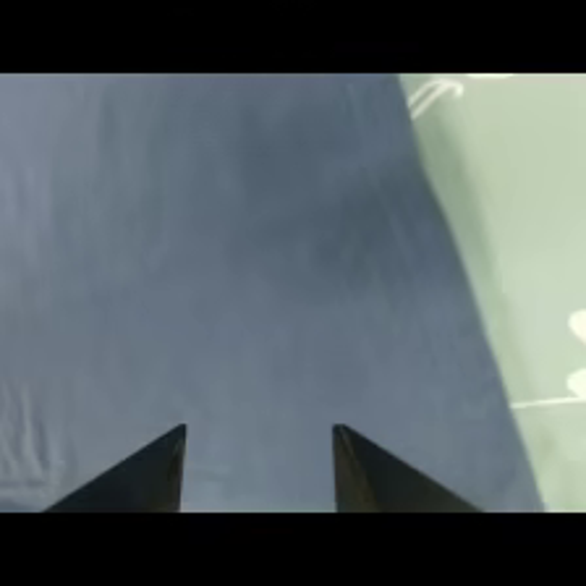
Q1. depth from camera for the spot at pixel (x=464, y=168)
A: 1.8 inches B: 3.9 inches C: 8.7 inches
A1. C

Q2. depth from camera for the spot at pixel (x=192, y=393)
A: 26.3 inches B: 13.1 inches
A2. B

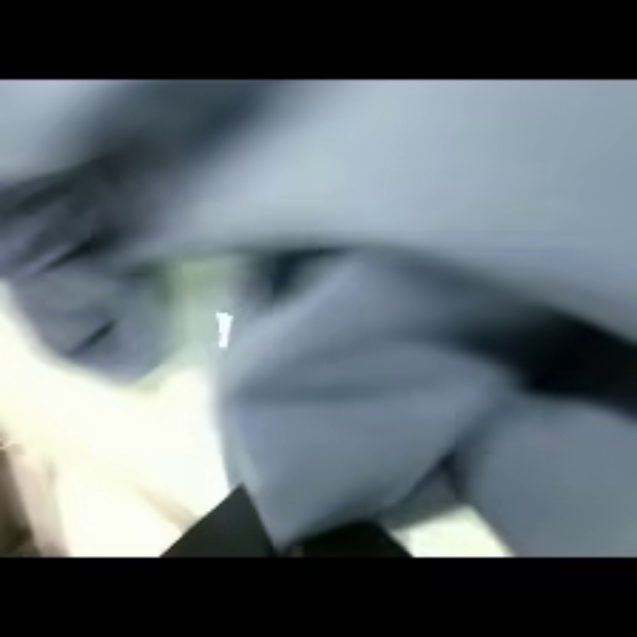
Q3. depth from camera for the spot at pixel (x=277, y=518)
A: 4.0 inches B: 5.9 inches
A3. B

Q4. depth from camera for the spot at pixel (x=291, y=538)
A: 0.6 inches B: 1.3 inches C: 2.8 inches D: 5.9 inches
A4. D

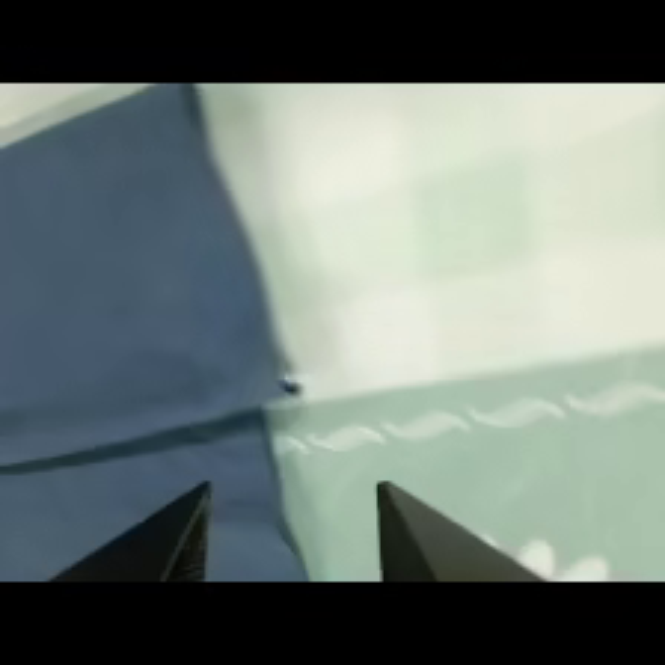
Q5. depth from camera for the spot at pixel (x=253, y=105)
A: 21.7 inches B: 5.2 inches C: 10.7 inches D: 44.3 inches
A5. C

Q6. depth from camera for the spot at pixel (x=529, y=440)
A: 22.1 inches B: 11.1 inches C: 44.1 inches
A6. B

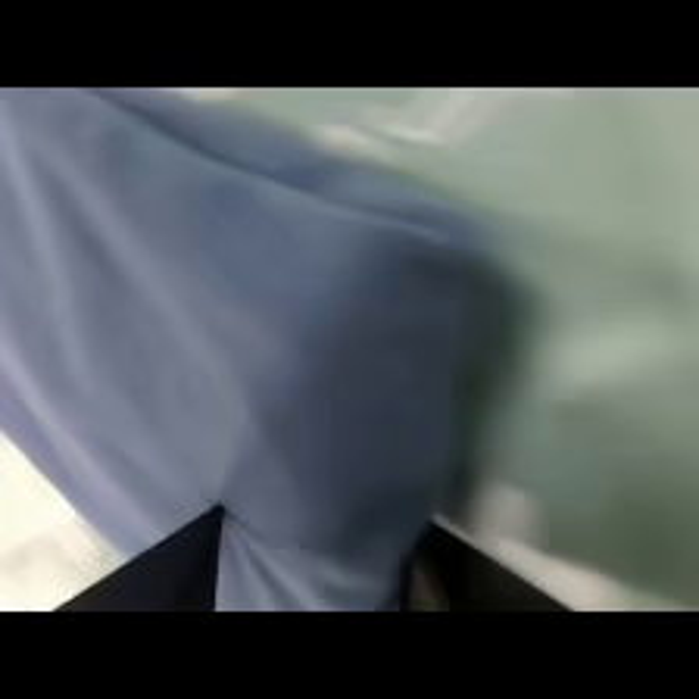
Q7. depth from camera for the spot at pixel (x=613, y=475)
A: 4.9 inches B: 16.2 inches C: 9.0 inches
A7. A

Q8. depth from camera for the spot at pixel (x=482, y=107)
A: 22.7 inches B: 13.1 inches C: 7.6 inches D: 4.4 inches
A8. D

